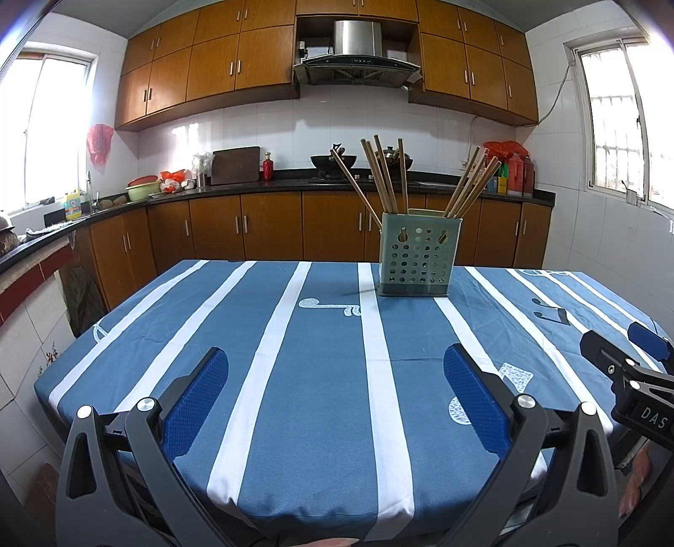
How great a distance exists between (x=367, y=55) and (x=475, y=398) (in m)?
1.847

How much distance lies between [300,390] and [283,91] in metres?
1.955

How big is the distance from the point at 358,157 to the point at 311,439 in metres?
2.042

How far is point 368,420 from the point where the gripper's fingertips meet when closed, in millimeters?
128

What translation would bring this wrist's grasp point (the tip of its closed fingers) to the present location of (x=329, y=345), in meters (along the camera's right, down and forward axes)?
(-0.008, 0.055, 0.184)

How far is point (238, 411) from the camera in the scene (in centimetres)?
20.8

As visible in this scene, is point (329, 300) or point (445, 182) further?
point (445, 182)

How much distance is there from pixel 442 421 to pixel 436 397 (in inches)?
1.24

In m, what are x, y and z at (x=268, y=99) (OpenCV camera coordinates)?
(-0.531, -1.374, 1.676)

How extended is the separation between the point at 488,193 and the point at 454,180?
0.567 meters

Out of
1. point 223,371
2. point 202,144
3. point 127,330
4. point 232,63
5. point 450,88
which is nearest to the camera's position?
point 223,371

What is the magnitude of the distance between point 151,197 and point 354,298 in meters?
1.947

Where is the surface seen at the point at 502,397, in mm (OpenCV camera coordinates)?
(56, 42, 67)

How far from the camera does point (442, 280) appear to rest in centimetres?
43.1

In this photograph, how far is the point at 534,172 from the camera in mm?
1645

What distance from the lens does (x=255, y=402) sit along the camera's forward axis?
8.75 inches

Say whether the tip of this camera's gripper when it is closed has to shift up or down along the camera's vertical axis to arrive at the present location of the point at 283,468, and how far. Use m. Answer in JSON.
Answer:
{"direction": "down", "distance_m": 0.117}

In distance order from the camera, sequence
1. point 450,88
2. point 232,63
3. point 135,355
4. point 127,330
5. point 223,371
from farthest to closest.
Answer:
point 450,88 > point 232,63 > point 127,330 > point 135,355 > point 223,371

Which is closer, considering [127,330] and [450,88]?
[127,330]

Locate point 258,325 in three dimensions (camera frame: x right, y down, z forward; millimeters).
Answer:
(-109, 74, 351)

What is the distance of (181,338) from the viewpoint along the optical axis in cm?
30.6

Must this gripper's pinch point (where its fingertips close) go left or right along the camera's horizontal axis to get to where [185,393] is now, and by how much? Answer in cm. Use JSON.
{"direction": "left", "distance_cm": 5.3}

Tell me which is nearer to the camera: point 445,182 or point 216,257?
point 216,257

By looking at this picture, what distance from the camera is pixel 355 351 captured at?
30.3 centimetres

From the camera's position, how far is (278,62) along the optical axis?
1303mm

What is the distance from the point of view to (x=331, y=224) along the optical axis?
1.549 meters

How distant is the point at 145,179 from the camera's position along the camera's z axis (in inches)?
64.24
